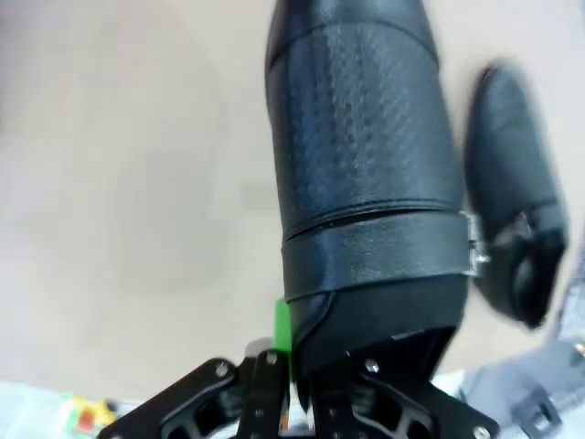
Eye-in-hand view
point 57,43 camera distance = 0.22 m
the held shoe at 366,182 depth value = 0.09 m
spatial distance point 312,251 to point 311,187 = 0.02 m
point 311,187 z distance from camera = 0.10 m
sensor-to-point 315,85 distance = 0.10 m
viewer distance to point 240,214 = 0.30 m
